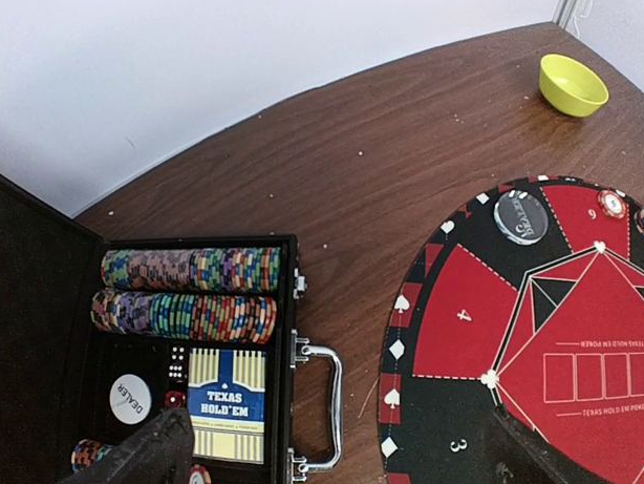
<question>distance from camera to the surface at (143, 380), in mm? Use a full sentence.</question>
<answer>The z-distance from the camera to the surface at (143, 380) is 280 millimeters.</answer>
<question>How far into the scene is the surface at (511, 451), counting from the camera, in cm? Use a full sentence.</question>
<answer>The camera sees the surface at (511, 451) at a depth of 7.0 centimeters.</answer>
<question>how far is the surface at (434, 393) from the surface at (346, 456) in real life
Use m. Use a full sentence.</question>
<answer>The distance separating the surface at (346, 456) and the surface at (434, 393) is roughly 0.090 meters.</answer>
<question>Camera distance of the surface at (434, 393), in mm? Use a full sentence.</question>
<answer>The camera sees the surface at (434, 393) at a depth of 267 millimeters.</answer>
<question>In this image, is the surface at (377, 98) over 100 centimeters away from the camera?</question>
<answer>no</answer>
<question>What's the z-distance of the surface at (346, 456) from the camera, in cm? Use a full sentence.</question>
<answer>In camera coordinates, the surface at (346, 456) has a depth of 25.0 centimeters.</answer>
